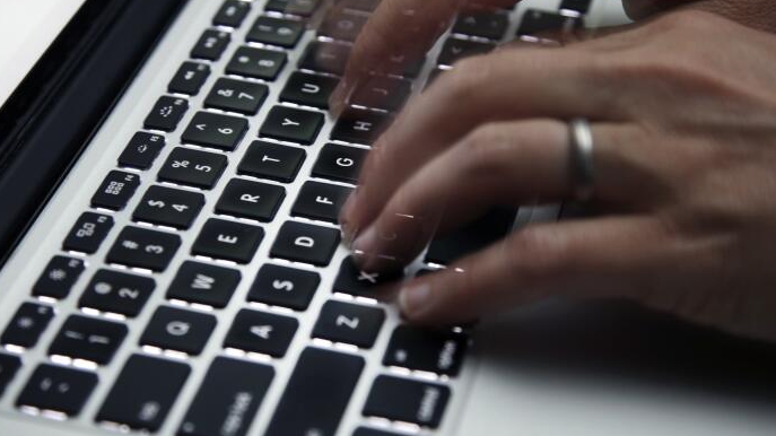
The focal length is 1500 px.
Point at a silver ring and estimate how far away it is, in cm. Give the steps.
Location: (582, 157)
Edge pixels: (580, 118), (585, 199)
Size in the image = sqrt((585 - 580)^2 + (199 - 118)^2) = 81 px
Actual size: about 2.0 cm
Distance from the camera = focal length * actual size / size in the image = 1500 * 2.0 / 81 = 37.0 cm
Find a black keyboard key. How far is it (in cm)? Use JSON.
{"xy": [312, 406], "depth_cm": 36.2}
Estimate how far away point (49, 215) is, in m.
0.41
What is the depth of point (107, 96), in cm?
45.3
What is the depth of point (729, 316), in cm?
36.7
